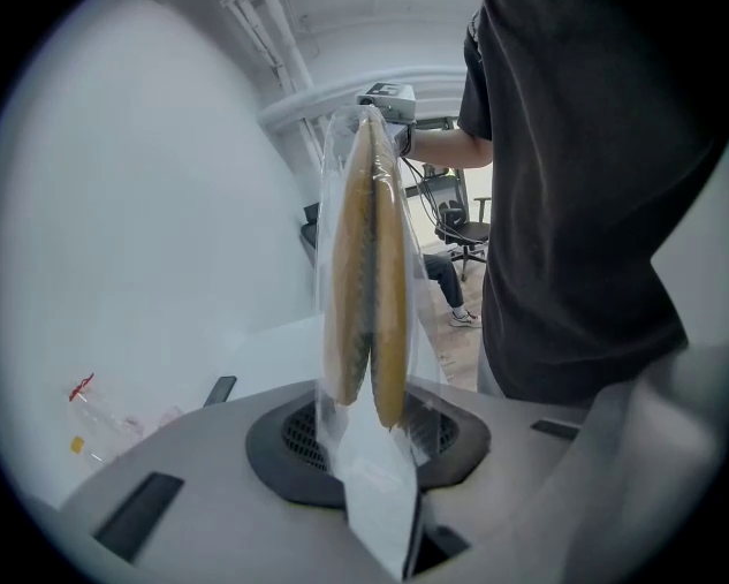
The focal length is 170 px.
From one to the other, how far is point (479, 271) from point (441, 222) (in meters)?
0.701

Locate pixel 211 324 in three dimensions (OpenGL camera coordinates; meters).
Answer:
(-0.486, -0.103, -0.443)

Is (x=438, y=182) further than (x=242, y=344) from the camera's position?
Yes

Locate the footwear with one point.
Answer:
(367, 262)

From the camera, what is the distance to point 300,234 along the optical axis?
1.455m

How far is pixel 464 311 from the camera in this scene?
1215mm

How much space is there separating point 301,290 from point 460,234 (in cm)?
149.3

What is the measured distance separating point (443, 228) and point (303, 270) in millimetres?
1382

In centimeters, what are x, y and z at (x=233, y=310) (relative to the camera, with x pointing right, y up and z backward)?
(-48.6, -6.9, -55.4)

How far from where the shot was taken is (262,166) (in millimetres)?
1000

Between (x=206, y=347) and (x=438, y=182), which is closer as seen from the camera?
(x=206, y=347)

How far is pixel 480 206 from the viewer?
152.3cm

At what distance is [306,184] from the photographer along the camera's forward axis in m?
1.728

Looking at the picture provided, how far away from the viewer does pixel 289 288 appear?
1031 millimetres

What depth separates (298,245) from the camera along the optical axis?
1.374 metres

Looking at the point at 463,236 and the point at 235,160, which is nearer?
the point at 235,160

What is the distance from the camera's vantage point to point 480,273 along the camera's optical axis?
1686 millimetres

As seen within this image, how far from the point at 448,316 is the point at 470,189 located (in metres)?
1.862
